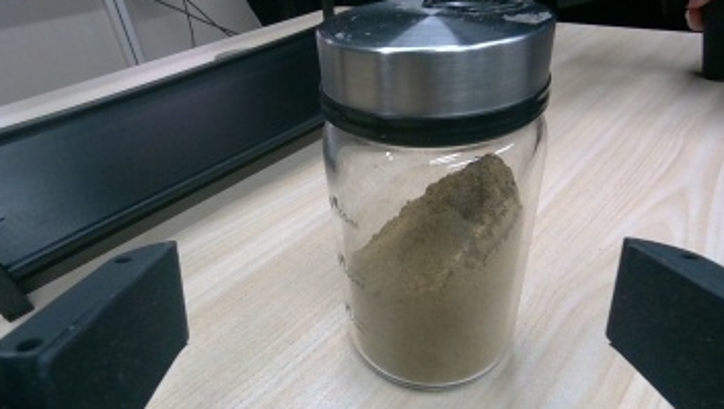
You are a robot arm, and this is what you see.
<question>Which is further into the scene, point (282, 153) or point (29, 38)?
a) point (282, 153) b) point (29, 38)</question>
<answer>b) point (29, 38)</answer>
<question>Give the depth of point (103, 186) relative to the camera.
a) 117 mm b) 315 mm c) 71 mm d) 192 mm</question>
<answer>b) 315 mm</answer>
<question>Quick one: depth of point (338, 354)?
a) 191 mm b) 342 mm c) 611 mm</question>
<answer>a) 191 mm</answer>
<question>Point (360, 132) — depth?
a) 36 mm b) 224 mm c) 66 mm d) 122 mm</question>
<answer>d) 122 mm</answer>
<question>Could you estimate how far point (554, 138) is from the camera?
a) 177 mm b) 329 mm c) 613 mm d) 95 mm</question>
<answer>b) 329 mm</answer>
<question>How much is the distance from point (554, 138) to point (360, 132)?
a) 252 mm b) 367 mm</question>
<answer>a) 252 mm</answer>
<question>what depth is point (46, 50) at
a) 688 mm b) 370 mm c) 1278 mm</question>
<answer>c) 1278 mm</answer>
